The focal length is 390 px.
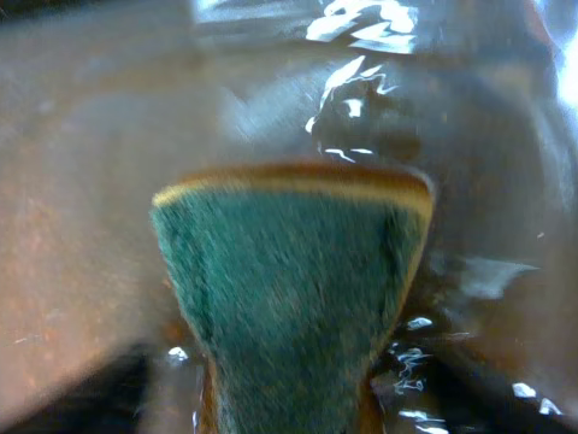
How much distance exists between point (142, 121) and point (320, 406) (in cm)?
8.4

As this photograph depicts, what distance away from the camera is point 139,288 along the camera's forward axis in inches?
4.06

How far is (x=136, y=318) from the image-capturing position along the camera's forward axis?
0.104 metres

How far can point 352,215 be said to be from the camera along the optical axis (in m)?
0.090

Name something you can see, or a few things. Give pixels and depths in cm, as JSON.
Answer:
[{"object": "sponge", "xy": [293, 303], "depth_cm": 9.3}]

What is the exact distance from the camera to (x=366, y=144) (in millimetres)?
90

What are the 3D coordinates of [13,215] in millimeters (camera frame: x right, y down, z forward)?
(-74, -1, 104)

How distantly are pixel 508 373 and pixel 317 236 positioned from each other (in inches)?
2.24

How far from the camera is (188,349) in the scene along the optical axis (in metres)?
0.105

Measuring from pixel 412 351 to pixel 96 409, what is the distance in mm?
72

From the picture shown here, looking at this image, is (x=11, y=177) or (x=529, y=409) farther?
(x=11, y=177)

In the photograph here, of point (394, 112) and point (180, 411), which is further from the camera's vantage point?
point (180, 411)

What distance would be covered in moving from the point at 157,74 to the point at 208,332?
0.064 meters

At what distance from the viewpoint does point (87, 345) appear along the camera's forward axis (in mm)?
108

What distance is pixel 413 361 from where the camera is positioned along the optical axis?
100 mm

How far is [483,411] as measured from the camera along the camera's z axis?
0.064 meters

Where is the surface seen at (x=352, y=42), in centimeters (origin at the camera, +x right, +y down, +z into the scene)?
(1.4, -3.9, 8.7)

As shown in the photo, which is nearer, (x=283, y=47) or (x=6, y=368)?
(x=283, y=47)
